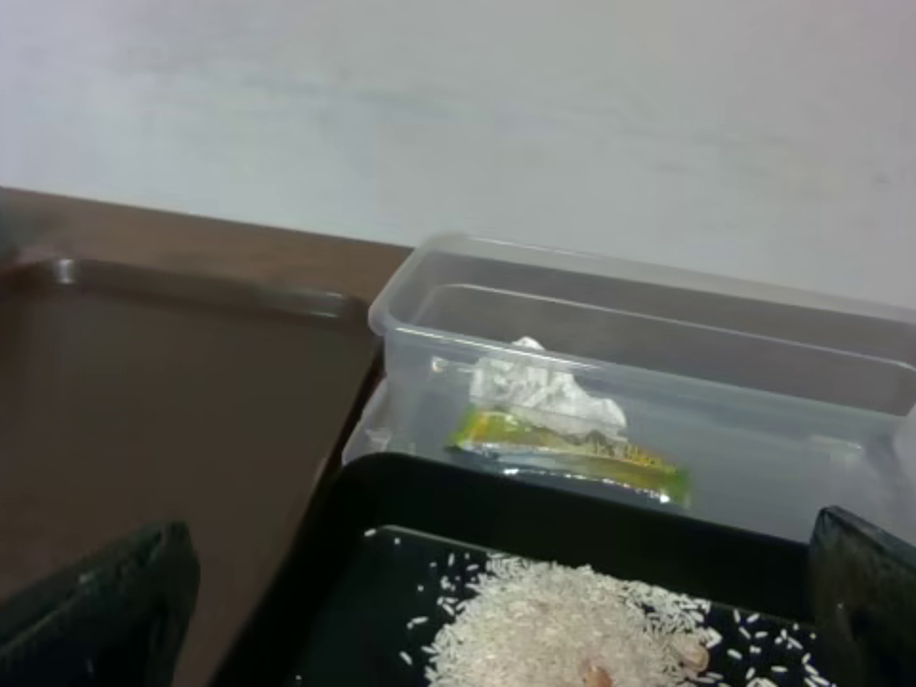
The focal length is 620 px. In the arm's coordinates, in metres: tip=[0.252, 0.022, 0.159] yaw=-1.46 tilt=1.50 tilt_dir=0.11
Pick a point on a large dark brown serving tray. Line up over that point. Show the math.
Large dark brown serving tray: pixel (119, 397)
Going straight down, the gripper lands: below the picture
Gap right in the picture ≈ -0.218 m
Gap up in the picture ≈ 0.246 m
Picture right, in the arm's axes = (cos(yaw), sin(yaw)) = (cos(-1.46), sin(-1.46)) = (0.111, -0.994)
Picture up, in the arm's axes = (-sin(yaw), cos(yaw)) = (0.994, 0.111)
Move = gap right × picture right + gap up × picture up = -0.218 × (0.111, -0.994) + 0.246 × (0.994, 0.111) = (0.220, 0.244) m
Goal = tip + move = (0.252, 0.022) + (0.220, 0.244) = (0.472, 0.266) m
Length of the move = √(0.220² + 0.244²) = 0.329 m
Lined up already (within 0.02 m)? 0.329 ≥ 0.02, so no
